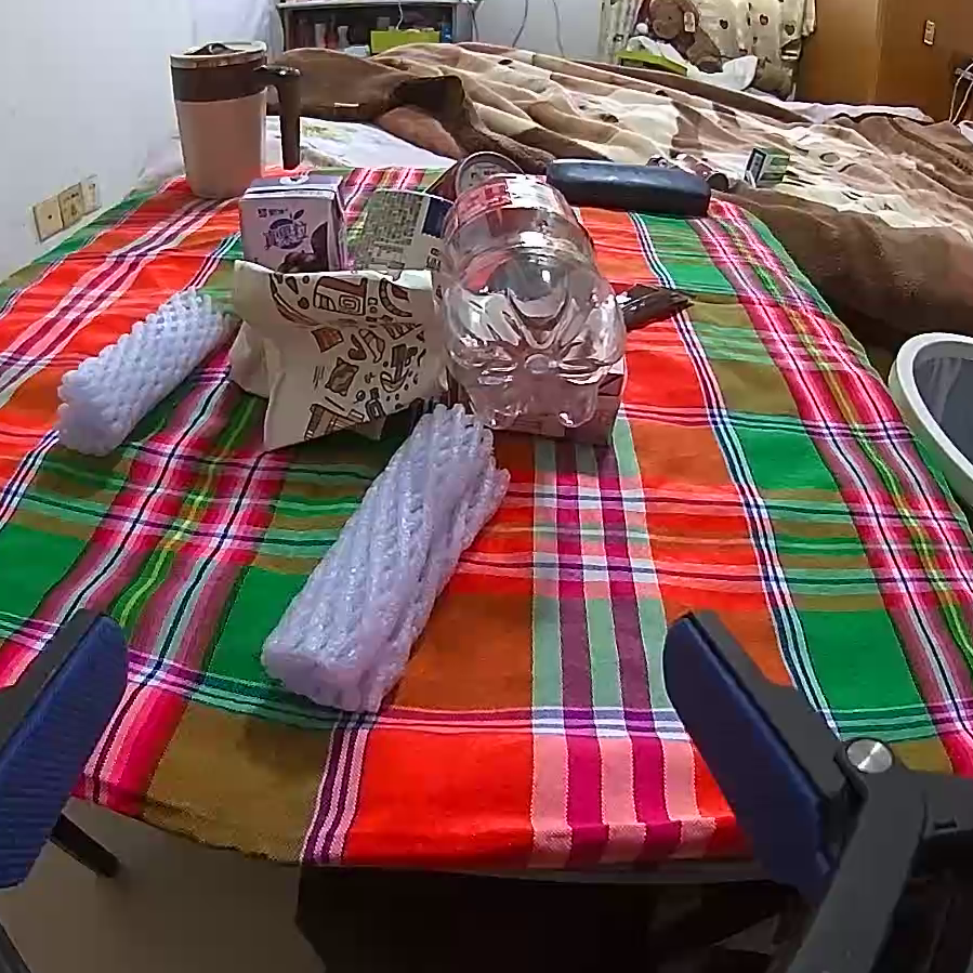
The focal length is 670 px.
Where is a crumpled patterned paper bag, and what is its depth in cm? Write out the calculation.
Position in the image: (331, 347)
Opposite edges: (335, 433), (341, 270)
Span in the image = sqrt((341 - 335)^2 + (433 - 270)^2) = 163 px
Real span: about 6.4 cm
Depth = focal length * real span / span in the image = 670 * 6.4 / 163 = 26.3 cm
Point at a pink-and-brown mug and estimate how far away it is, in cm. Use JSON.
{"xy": [221, 120], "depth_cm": 51.3}
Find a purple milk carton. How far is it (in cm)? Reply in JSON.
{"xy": [294, 223], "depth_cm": 32.8}
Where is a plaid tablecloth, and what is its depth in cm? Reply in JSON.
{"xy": [625, 597], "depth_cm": 20.2}
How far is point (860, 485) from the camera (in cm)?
24.0
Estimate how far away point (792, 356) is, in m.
0.33
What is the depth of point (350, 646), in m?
0.16
